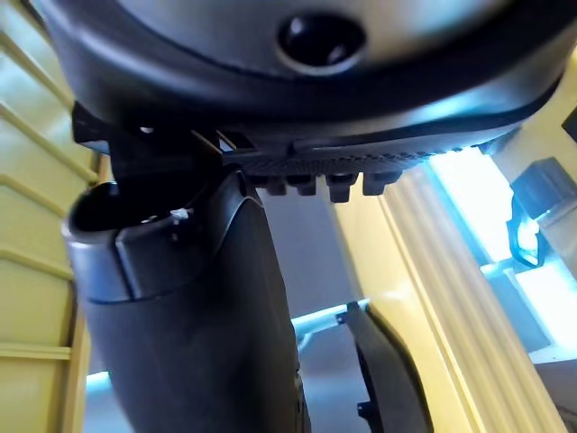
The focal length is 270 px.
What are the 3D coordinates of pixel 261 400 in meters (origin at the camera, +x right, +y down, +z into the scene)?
(-0.008, 0.046, 0.071)

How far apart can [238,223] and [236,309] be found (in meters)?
0.019

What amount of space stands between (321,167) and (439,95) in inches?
1.49

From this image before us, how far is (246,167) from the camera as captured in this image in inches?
3.19

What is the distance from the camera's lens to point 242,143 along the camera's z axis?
0.067m

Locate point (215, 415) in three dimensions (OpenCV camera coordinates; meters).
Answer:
(-0.018, 0.044, 0.062)

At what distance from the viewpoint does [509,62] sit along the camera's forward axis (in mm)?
47

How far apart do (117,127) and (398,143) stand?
0.066m

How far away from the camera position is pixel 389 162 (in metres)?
0.080

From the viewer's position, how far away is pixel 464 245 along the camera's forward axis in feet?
0.779

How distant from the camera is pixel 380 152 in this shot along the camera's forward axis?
7.1 cm

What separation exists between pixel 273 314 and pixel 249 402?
2.1 cm

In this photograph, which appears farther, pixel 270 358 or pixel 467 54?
pixel 270 358

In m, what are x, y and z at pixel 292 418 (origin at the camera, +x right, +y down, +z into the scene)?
(0.000, 0.063, 0.087)

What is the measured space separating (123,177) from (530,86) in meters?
0.087

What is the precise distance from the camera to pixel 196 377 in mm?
58

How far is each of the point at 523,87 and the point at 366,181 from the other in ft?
0.183

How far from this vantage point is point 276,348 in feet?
0.245

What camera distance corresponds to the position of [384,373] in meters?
0.257

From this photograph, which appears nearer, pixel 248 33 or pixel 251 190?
pixel 248 33

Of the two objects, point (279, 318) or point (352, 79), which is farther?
point (279, 318)
